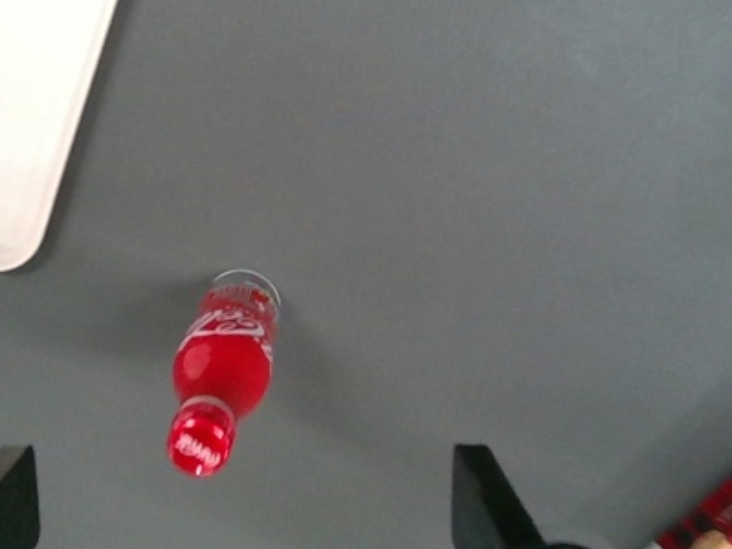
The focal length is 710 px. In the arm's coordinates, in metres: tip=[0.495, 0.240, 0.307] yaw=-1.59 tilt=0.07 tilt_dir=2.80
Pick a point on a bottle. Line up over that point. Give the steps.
Bottle: pixel (222, 369)
Going straight down, the gripper lands at: (279, 202)
Offset right in the picture ≈ -0.026 m
Offset up in the picture ≈ -0.062 m
Picture right, in the arm's axes = (cos(yaw), sin(yaw)) = (cos(-1.59), sin(-1.59)) = (-0.019, -1.000)
Picture up, in the arm's axes = (-sin(yaw), cos(yaw)) = (1.000, -0.019)
Move = offset right × picture right + offset up × picture up = -0.026 × (-0.019, -1.000) + (-0.062) × (1.000, -0.019) = (-0.062, 0.027) m
Target = tip + move = (0.495, 0.240) + (-0.062, 0.027) = (0.433, 0.267) m
Distance to move = √((-0.062)² + 0.027²) = 0.068 m
Lined up already (within 0.02 m)? 0.068 ≥ 0.02, so no
